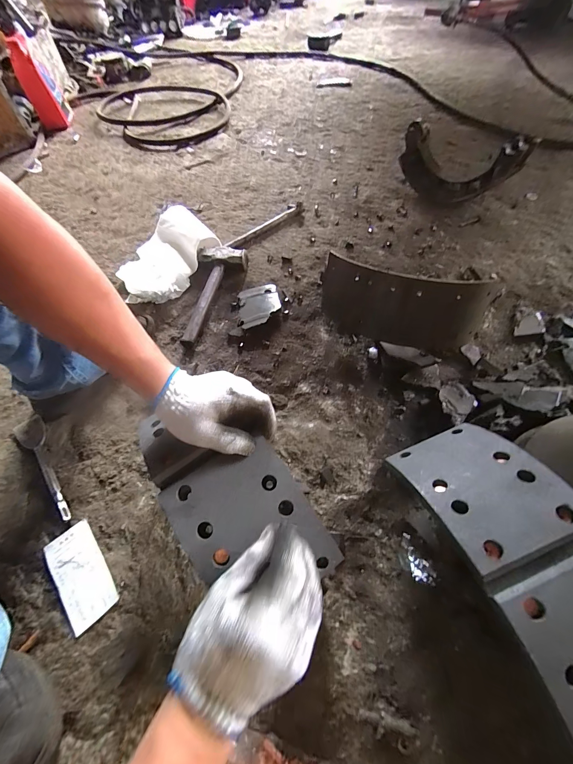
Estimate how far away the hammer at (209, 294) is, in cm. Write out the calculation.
Edge pixels: (214, 248), (191, 347)
Actual size parallel to the image plane ≈ 24.2 cm
Size in pixels = √((214 - 191)² + (347 - 248)²) = 102 px
Focal length ≈ 310 px
Depth = focal length · actual size / size in pixels = 310 · 24.2 / 102 = 73.5 cm
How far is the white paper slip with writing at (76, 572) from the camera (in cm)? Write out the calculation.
Edge pixels: (63, 533), (98, 620)
Actual size parallel to the image plane ≈ 13.5 cm
Size in pixels = √((98 - 63)² + (620 - 533)²) = 94 px
Depth = focal length · actual size / size in pixels = 310 · 13.5 / 94 = 44.5 cm
